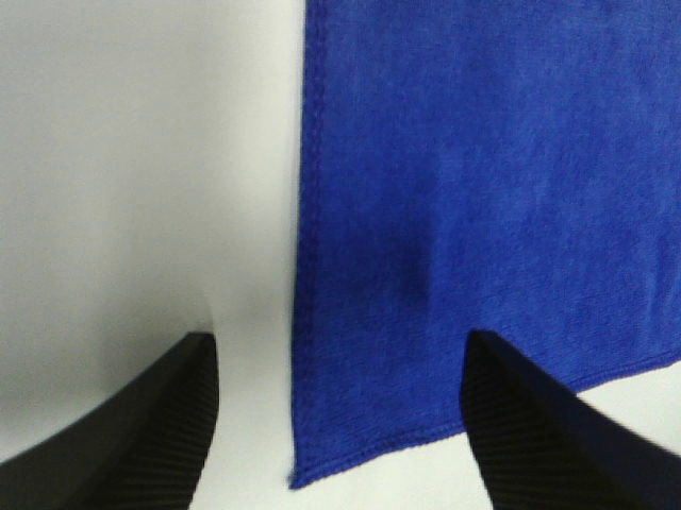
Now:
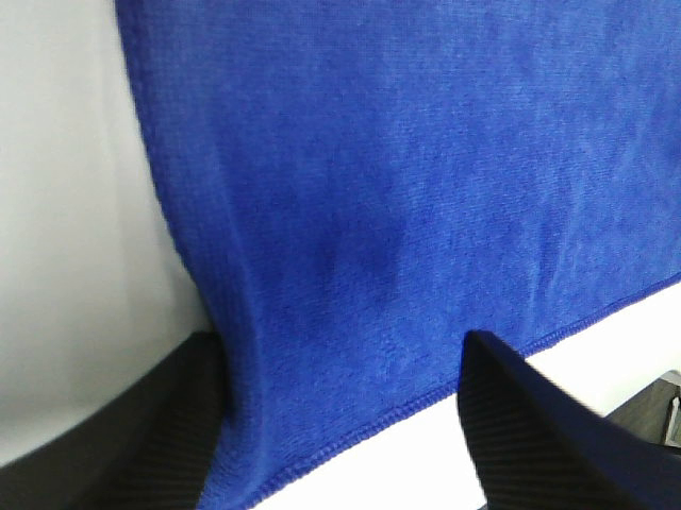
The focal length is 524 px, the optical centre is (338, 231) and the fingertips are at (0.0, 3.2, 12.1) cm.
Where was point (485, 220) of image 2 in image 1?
[604, 225]
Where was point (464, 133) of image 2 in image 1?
[585, 137]
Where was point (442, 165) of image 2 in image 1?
[564, 166]
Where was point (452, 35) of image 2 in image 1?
[577, 47]
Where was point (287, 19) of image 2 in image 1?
[440, 29]
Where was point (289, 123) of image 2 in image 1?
[435, 117]
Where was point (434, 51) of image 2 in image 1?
[561, 60]
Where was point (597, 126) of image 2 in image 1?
out of view
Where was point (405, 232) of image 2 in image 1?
[529, 227]
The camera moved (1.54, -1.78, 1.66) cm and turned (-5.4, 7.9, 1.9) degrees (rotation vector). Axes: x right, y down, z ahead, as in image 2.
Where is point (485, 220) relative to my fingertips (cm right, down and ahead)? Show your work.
Match in image 1: (604, 225)
Lens distortion: small
Corrected for the turn = (604, 225) rotated by (5.4, -7.9, -1.9) degrees = (519, 170)
Disparity in y = 170 - 220 = -50 px
Pixels from centre = 170 - 231 = -61 px
Depth = (focal length × move down - pixels from centre × move ahead) / disparity = (524 × (-1.78) - (-61) × 1.66) / (-50) = (-932.72 - (-101.26)) / (-50) = -831.46 / (-50) = 16.6 cm
Right of the camera = (x - centre x) × depth / focal length = (485 - 338) × 16.6 / 524 = 4.7 cm
Down from the camera = (y - centre y) × depth / focal length = (220 - 231) × 16.6 / 524 = -0.3 cm
Offset = (right, down, depth) - fingertips = (4.7, -0.3, 16.6) - (0.0, 3.2, 12.1) = (4.7, -3.5, 4.5) cm
Between the fingers? no
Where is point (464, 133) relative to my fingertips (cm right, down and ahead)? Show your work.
Match in image 1: (585, 137)
Lens distortion: small
Corrected for the turn = (585, 137) rotated by (5.4, -7.9, -1.9) degrees = (502, 85)
Disparity in y = 85 - 133 = -48 px
Pixels from centre = 85 - 231 = -146 px
Depth = (focal length × move down - pixels from centre × move ahead) / disparity = (524 × (-1.78) - (-146) × 1.66) / (-48) = (-932.72 - (-242.36)) / (-48) = -690.36 / (-48) = 14.4 cm
Right of the camera = (x - centre x) × depth / focal length = (464 - 338) × 14.4 / 524 = 3.5 cm
Down from the camera = (y - centre y) × depth / focal length = (133 - 231) × 14.4 / 524 = -2.7 cm
Offset = (right, down, depth) - fingertips = (3.5, -2.7, 14.4) - (0.0, 3.2, 12.1) = (3.5, -5.9, 2.3) cm
Between the fingers? no
